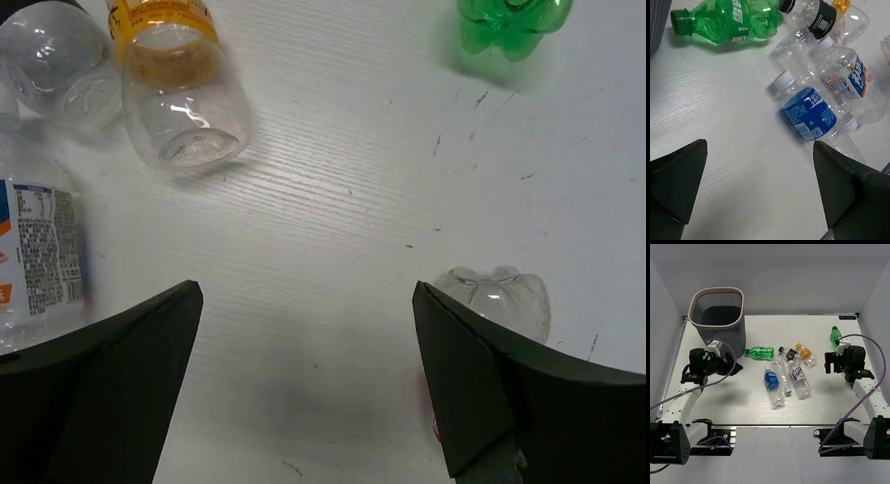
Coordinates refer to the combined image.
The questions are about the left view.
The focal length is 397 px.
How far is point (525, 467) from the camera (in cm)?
7.3
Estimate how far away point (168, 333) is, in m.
0.121
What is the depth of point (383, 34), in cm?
25.9
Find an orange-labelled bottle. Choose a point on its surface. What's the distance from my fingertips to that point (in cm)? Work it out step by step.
Where the fingertips would meet: pixel (306, 291), depth ≈ 14.9 cm
Orange-labelled bottle: pixel (176, 89), depth ≈ 23.1 cm
Ahead = object depth - fingertip depth = 23.1 - 14.9 = 8.2 cm
Right of the fingertips ≈ -8.0 cm
Down from the fingertips ≈ -10.9 cm
Straight-line distance = √(ahead² + right² + down²) = √(8.2² + (-8.0)² + (-10.9)²) = 15.8 cm
